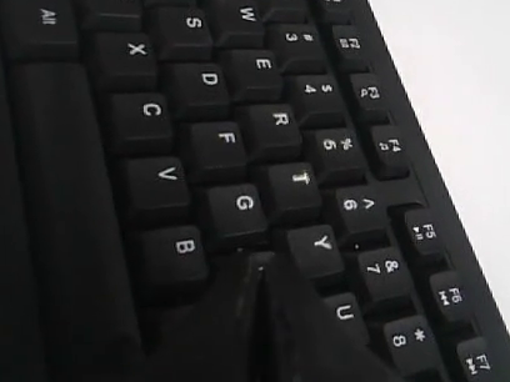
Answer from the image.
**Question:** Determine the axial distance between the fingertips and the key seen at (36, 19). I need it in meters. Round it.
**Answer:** Roughly 0.06 m.

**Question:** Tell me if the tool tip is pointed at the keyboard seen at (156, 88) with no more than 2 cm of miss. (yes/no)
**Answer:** No.

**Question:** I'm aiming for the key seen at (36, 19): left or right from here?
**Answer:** Left.

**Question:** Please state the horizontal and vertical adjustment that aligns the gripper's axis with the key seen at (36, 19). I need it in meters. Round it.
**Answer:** 0.06 m left, 0.05 m up.

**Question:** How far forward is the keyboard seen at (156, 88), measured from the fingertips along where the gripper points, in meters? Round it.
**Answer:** Roughly 0.06 m.

